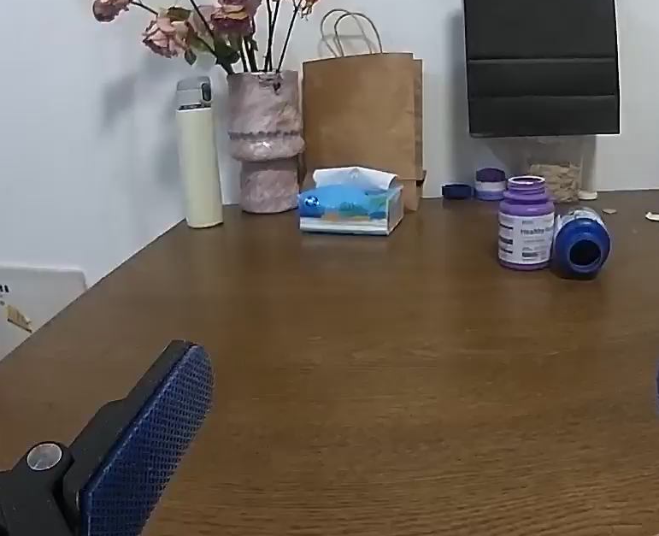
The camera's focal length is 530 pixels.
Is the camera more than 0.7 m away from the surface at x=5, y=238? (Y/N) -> Y
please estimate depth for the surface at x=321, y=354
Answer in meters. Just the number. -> 0.427
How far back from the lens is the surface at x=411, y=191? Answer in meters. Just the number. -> 0.843
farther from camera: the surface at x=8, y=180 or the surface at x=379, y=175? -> surface at x=8, y=180
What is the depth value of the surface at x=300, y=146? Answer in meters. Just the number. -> 0.872
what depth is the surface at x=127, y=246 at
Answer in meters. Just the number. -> 1.075
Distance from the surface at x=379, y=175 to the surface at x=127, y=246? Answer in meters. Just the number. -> 0.613
